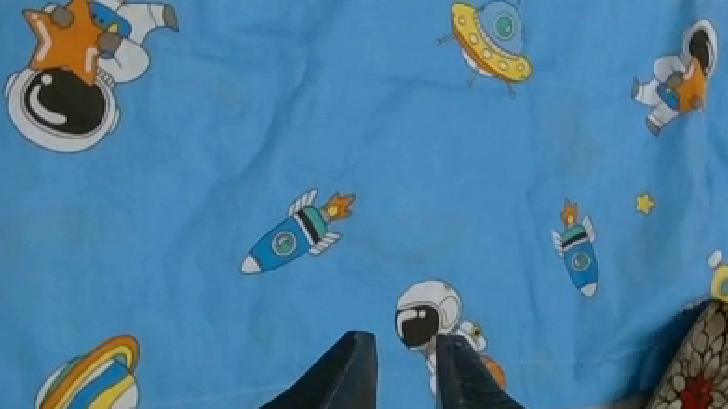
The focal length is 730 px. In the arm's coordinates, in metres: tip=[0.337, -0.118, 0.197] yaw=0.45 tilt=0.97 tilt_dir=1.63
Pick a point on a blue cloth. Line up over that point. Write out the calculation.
Blue cloth: pixel (183, 144)
Going straight down, the gripper lands at: (206, 300)
Offset right in the image ≈ -0.010 m
Offset up in the image ≈ 0.066 m
Image right, in the arm's axes = (cos(yaw), sin(yaw)) = (cos(0.45), sin(0.45)) = (0.900, 0.435)
Image up, in the arm's axes = (-sin(yaw), cos(yaw)) = (-0.435, 0.900)
Move = offset right × image right + offset up × image up = -0.010 × (0.900, 0.435) + 0.066 × (-0.435, 0.900) = (-0.038, 0.055) m
Goal = tip + move = (0.337, -0.118) + (-0.038, 0.055) = (0.299, -0.063) m
Distance to move = √((-0.038)² + 0.055²) = 0.067 m
Lined up before the move (within 0.02 m)? 0.067 ≥ 0.02, so no
